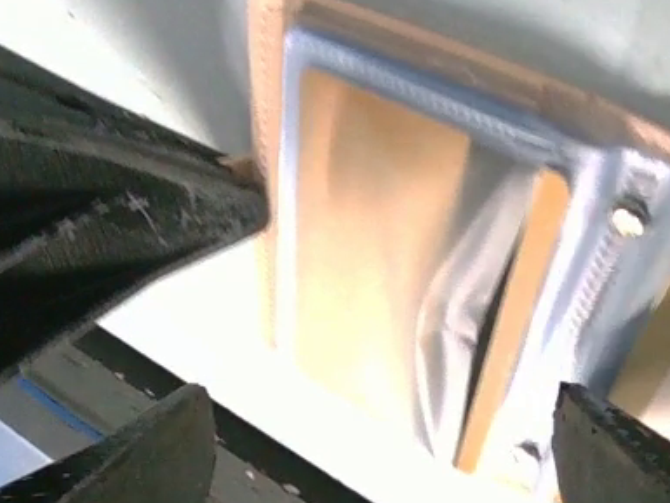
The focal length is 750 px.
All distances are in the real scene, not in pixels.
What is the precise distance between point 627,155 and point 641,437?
0.147 feet

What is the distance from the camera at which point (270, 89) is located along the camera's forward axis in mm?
157

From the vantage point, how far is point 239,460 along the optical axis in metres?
0.263

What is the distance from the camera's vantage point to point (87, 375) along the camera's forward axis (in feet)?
0.991

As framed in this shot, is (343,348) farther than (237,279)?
No

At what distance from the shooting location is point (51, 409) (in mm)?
342

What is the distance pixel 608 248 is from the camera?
0.129 m

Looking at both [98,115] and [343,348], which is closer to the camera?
[98,115]

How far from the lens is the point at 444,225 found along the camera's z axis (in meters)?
0.147

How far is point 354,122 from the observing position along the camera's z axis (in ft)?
0.484

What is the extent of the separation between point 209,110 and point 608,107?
0.092 metres

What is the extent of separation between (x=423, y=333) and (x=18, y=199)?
0.281 feet

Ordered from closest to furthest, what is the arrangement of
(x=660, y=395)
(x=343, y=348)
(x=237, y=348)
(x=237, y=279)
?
(x=660, y=395) < (x=343, y=348) < (x=237, y=279) < (x=237, y=348)

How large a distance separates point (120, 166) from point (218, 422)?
0.141 meters

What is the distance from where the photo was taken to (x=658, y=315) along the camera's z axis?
129mm

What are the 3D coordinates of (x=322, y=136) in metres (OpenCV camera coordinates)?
(-0.002, -0.023, 0.154)

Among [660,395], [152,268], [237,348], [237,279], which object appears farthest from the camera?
[237,348]

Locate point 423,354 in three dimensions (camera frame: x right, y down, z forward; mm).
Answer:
(21, 24, 170)

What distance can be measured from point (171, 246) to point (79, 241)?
20 mm

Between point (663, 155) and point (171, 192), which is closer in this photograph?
point (663, 155)

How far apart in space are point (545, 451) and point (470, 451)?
21 millimetres

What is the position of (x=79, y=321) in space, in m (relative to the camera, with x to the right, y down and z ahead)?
(-0.052, 0.014, 0.156)

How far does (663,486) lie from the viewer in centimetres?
8.9
